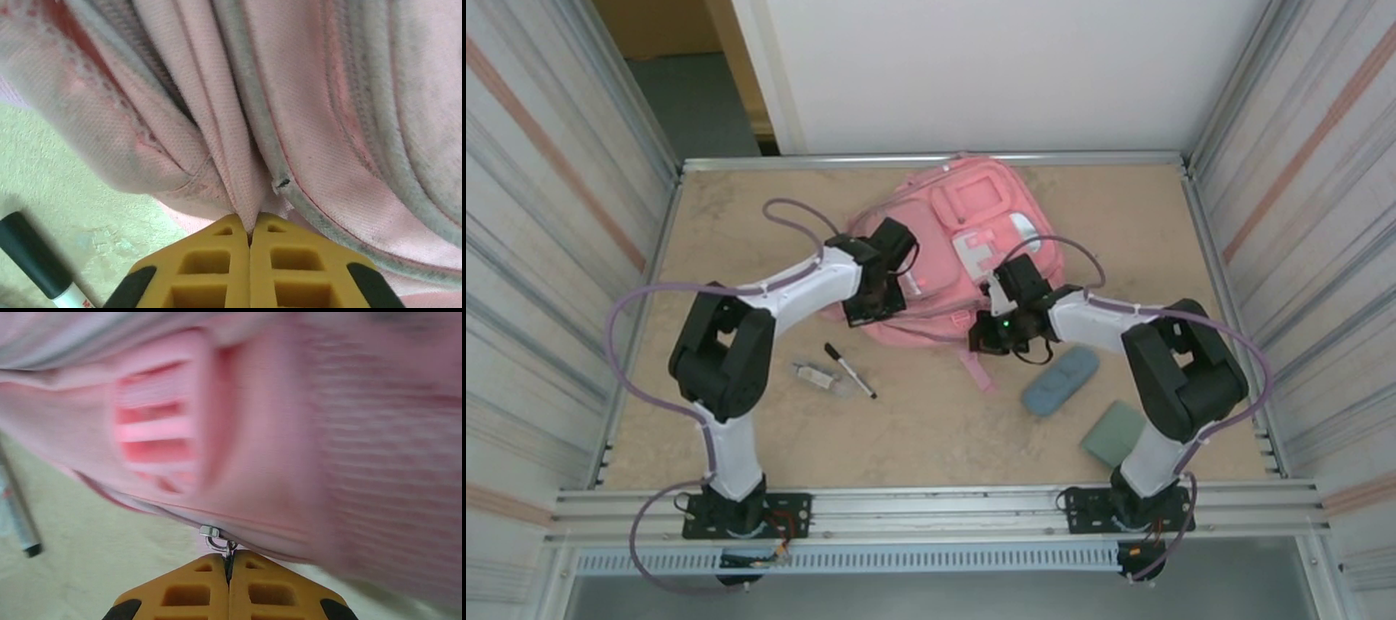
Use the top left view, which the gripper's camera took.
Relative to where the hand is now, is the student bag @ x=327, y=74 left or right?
Right
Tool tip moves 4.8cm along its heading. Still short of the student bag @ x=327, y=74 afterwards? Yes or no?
No
